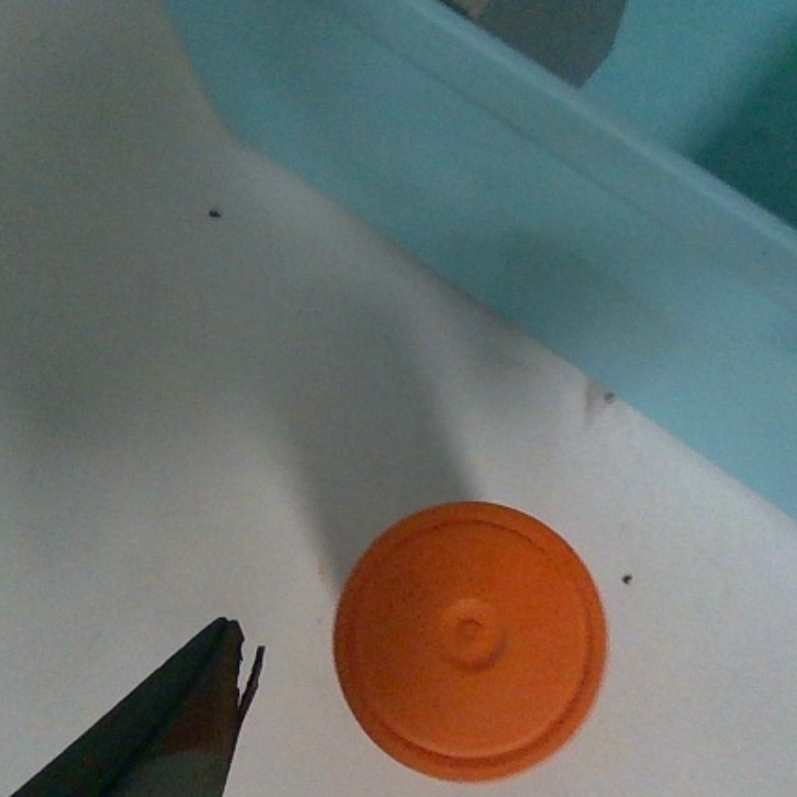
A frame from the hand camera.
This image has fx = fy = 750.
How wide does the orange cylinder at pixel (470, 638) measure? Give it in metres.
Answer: About 0.044 metres
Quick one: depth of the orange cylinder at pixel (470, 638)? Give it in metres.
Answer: About 0.124 metres
